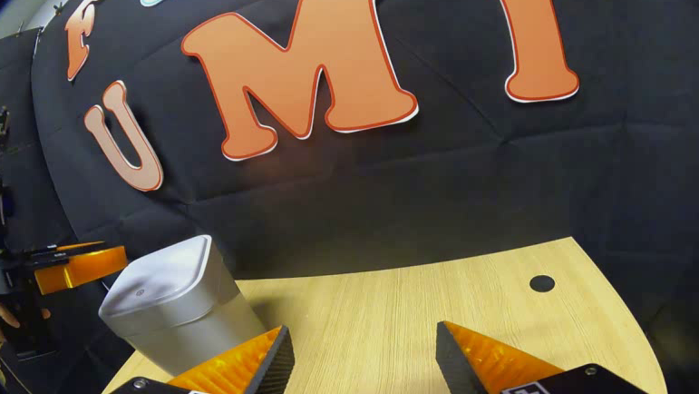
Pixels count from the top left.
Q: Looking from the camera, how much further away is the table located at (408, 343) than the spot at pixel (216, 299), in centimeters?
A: 11.2 cm
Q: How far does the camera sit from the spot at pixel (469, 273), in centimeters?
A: 57.4 cm
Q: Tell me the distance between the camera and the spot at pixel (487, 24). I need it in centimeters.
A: 33.7 cm
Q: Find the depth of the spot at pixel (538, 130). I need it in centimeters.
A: 42.0 cm
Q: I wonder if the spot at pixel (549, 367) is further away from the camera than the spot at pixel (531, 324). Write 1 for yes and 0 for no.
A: 0
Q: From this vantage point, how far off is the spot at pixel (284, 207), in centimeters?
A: 57.5 cm
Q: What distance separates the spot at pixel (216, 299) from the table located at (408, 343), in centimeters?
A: 32.8 cm
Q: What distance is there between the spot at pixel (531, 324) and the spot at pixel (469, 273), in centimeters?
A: 20.5 cm
